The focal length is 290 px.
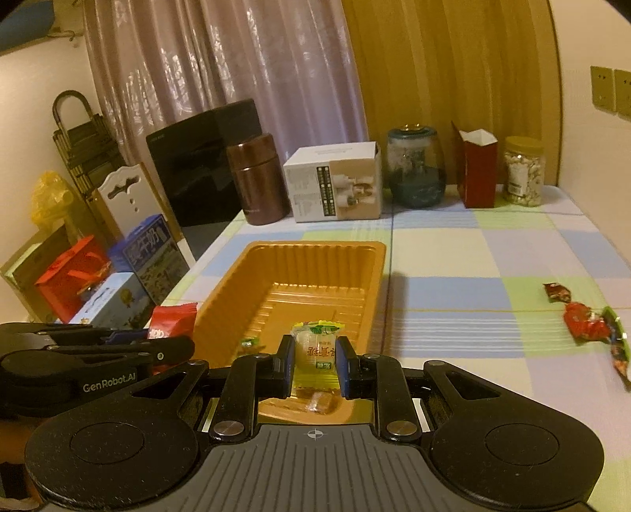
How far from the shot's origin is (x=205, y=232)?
1.003 metres

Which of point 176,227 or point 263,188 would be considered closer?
point 263,188

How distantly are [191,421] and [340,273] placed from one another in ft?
1.212

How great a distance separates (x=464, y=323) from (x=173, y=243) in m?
0.945

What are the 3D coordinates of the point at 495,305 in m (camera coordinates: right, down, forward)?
(0.238, 0.043, 0.336)

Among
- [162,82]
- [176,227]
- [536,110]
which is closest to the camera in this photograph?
[536,110]

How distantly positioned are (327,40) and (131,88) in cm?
130.5

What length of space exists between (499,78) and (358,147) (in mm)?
381

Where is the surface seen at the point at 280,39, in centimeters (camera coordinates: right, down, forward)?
(-17.2, -119.3, 114.8)

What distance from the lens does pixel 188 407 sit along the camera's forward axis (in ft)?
0.218

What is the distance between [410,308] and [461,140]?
0.357m

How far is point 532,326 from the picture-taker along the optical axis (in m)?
0.289

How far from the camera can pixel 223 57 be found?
1231 mm

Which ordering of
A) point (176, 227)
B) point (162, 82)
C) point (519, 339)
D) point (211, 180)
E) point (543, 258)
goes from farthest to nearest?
point (162, 82) > point (176, 227) > point (211, 180) > point (543, 258) > point (519, 339)

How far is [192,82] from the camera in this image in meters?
1.320

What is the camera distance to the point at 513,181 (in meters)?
0.499

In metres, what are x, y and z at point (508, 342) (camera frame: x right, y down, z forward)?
(0.227, 0.082, 0.285)

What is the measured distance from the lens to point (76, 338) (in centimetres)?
15.5

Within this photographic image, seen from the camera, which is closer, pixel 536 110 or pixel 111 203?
pixel 536 110

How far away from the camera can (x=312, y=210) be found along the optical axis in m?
0.601

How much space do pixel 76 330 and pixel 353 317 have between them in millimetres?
318

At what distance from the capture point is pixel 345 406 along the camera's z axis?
21.6 centimetres

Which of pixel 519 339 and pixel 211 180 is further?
pixel 211 180
